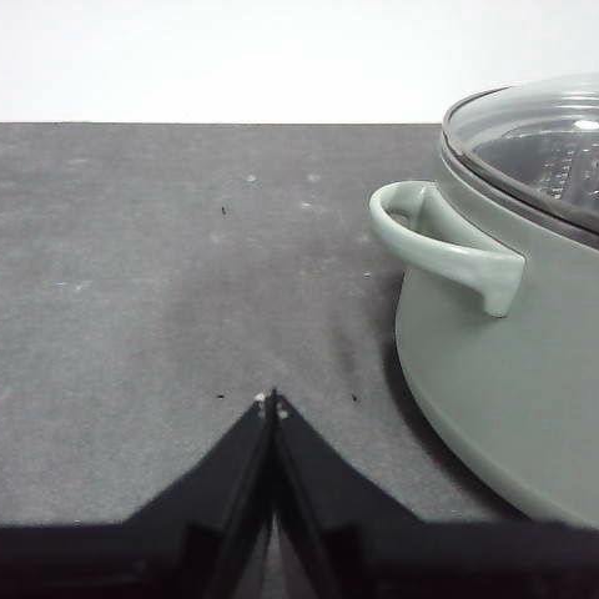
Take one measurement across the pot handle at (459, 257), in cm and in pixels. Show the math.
Real span ≈ 6.8 cm
Edge pixels: (378, 190), (512, 300)
Span in pixels = √((512 − 378)² + (300 − 190)²) = 173 px
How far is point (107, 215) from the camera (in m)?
0.489
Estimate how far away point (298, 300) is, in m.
0.387
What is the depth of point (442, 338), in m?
0.239
